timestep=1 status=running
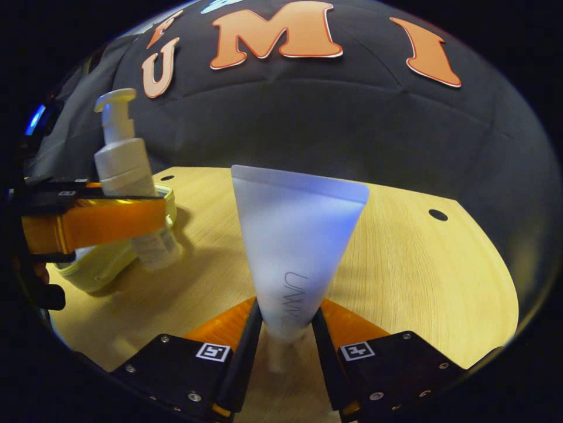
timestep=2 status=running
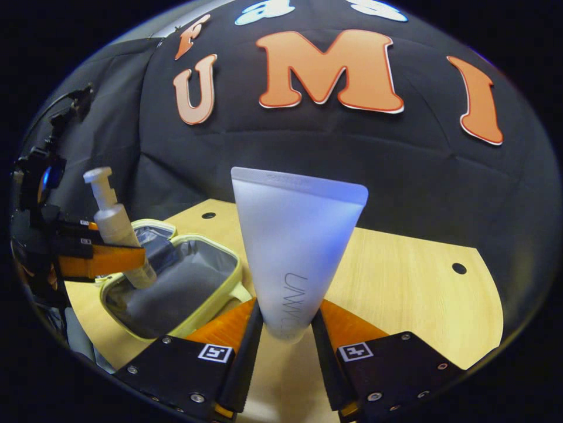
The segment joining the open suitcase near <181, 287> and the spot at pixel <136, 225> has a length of 30.2 centimetres.
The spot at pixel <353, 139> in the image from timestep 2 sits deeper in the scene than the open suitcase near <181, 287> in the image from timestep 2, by 6.8 centimetres.
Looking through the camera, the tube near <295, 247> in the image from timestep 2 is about 6.8 centimetres away.
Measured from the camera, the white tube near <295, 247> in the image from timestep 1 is 7.0 centimetres away.
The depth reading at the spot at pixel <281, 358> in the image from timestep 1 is 12.1 centimetres.
